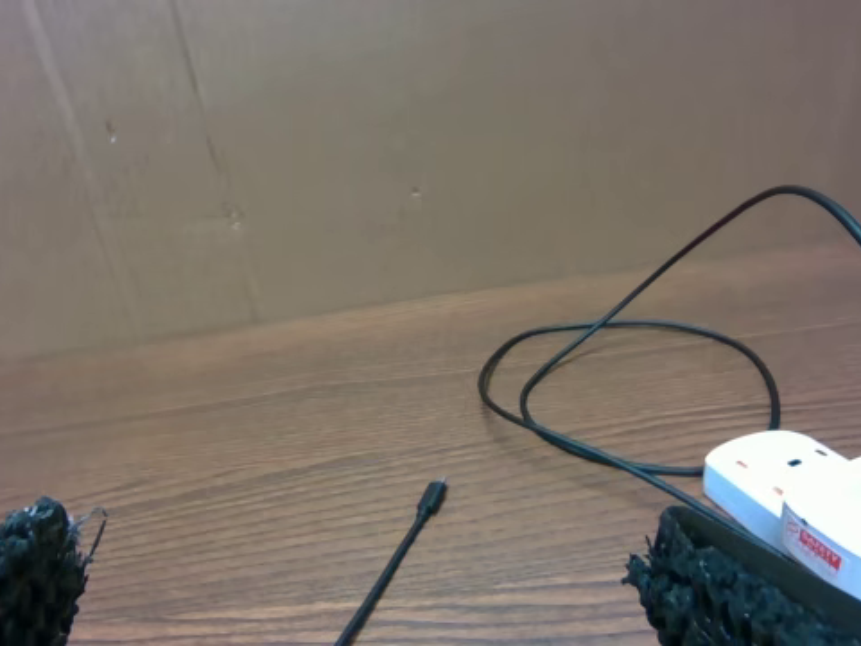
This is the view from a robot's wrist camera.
What direction, left or right, puts the gripper in line with the white adapter seen at (827,505)?

right

How far should I advance the hand so its fingertips are level with the white adapter seen at (827,505) in meters? Round it. Leave out the unit.

0.12

